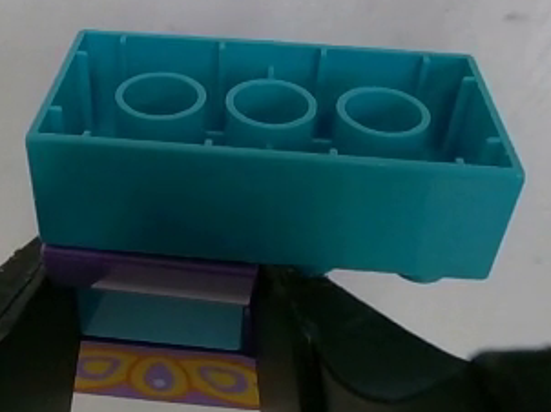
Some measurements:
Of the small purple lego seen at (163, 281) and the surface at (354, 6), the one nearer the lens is the small purple lego seen at (163, 281).
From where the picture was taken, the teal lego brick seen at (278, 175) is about 0.098 m away.
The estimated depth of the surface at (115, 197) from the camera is 0.099 m.
